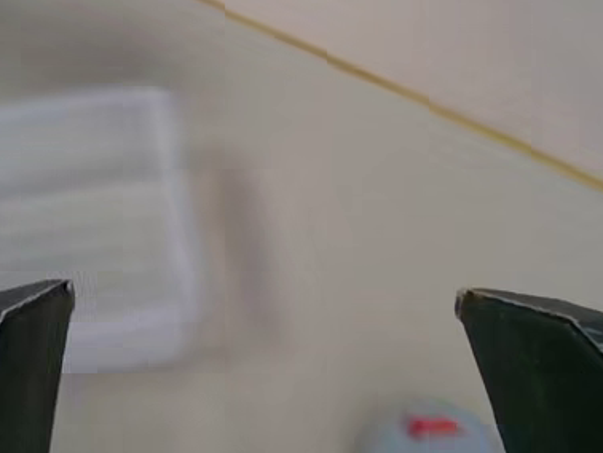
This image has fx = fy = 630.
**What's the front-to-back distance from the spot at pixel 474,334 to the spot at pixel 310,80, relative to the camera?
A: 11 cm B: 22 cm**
B

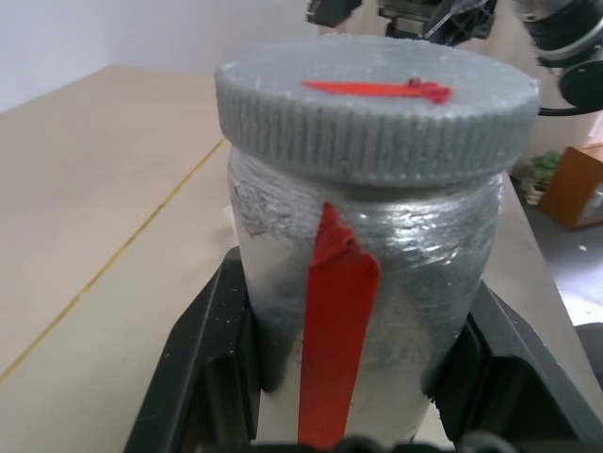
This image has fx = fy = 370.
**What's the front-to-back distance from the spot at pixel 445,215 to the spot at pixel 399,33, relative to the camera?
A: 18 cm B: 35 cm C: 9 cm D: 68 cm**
A

